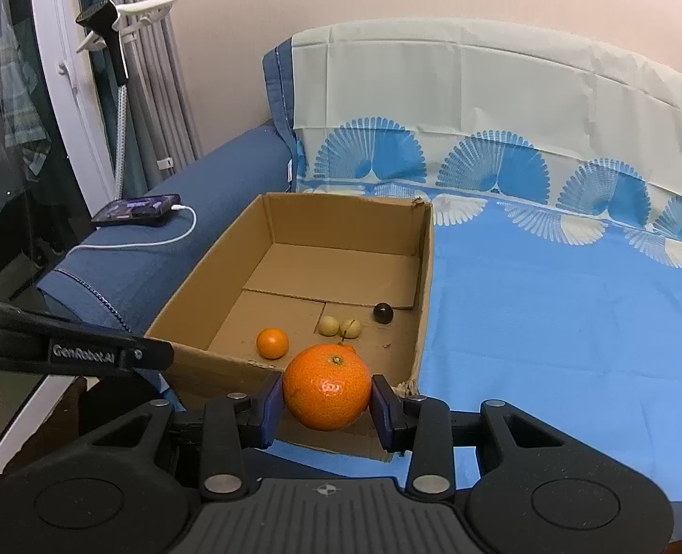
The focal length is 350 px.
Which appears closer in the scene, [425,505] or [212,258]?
[425,505]

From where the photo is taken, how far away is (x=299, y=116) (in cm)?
80.6

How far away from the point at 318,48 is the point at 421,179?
1.337 ft

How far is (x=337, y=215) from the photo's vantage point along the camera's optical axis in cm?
57.3

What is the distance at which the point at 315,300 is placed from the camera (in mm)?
517

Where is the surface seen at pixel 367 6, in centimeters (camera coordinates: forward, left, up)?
(74.5, -7.9, 73.0)

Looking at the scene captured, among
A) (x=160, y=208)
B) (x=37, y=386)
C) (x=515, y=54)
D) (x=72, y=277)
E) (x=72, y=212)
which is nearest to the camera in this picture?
(x=72, y=277)

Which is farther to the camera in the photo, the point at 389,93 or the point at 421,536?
the point at 389,93

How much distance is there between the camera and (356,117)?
2.528 ft

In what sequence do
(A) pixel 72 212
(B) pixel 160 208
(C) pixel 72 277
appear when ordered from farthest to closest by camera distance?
(A) pixel 72 212 > (B) pixel 160 208 > (C) pixel 72 277

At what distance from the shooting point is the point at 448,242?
0.654 m

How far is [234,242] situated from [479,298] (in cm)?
38.7

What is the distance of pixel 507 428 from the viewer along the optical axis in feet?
0.243

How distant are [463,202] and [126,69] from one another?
3.029 ft

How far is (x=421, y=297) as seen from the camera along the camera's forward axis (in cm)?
39.4

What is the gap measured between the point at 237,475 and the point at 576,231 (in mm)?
811

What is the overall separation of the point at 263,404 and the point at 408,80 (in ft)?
2.592

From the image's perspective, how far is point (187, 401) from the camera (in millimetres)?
378

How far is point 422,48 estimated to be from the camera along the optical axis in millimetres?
658

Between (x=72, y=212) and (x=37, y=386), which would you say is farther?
(x=72, y=212)

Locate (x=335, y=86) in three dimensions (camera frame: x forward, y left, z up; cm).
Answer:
(75.2, 1.0, 45.2)

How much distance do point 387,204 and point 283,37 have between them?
71.8 centimetres

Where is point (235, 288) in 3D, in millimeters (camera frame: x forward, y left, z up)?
(519, 160, -17)
